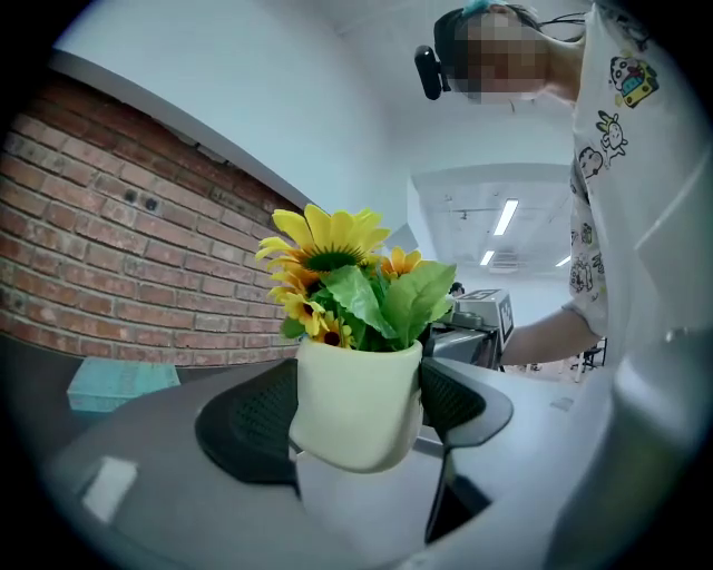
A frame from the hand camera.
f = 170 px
dist pixel 380,399 to pixel 472,233 (metres)? Answer: 4.343 meters
Tell me if pixel 259,166 is farther away than pixel 413,334. Answer: Yes
what depth is pixel 407,131 at
(in metres) Answer: 1.272 meters
